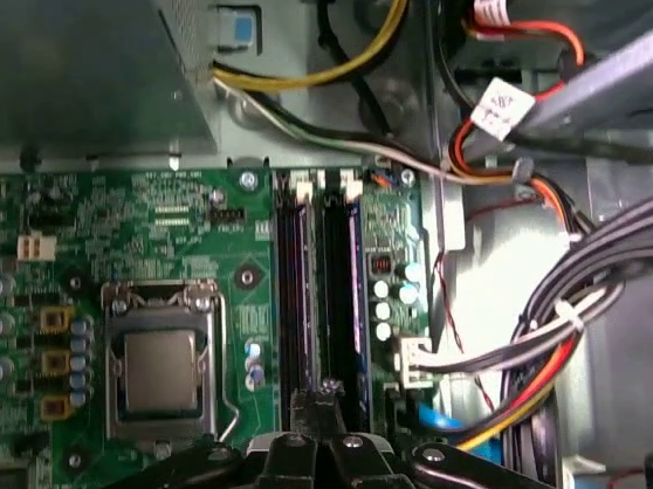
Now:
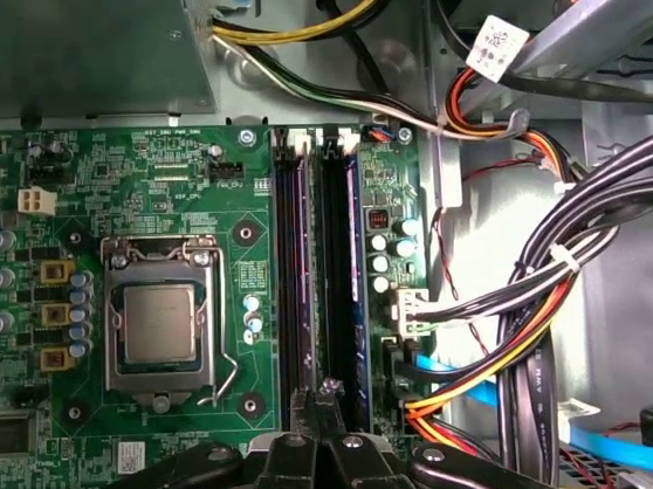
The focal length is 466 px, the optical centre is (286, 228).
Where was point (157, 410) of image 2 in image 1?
[158, 457]
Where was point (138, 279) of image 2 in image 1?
[139, 325]
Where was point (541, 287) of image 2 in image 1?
[544, 346]
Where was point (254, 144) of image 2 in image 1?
[256, 187]
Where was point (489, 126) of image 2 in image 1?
[493, 172]
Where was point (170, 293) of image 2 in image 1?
[171, 339]
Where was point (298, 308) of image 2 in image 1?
[300, 354]
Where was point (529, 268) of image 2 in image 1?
[533, 322]
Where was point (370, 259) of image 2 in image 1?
[372, 304]
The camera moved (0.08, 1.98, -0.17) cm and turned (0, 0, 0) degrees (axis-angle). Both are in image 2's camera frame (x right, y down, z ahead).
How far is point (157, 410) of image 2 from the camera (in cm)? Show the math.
Match in image 1: (158, 457)
Lens distortion: small
Without the rotation = (158, 457) rotated by (0, 0, 0) degrees = (158, 457)
Disparity in y = 457 - 410 = 47 px
Pixels from centre = 457 - 228 = 229 px
Depth = (focal length * move down - pixels from centre * move ahead) / disparity = (466 * 1.98 - 229 * (-0.17)) / 47 = (922.68 - (-38.93)) / 47 = 961.61 / 47 = 20.5 cm
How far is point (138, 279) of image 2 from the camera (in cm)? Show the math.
Match in image 1: (139, 325)
Lens distortion: small
Without the rotation = (139, 325) rotated by (0, 0, 0) degrees = (139, 325)
Disparity in y = 325 - 279 = 46 px
Pixels from centre = 325 - 228 = 97 px
Depth = (focal length * move down - pixels from centre * move ahead) / disparity = (466 * 1.98 - 97 * (-0.17)) / 46 = (922.68 - (-16.49)) / 46 = 939.17 / 46 = 20.4 cm
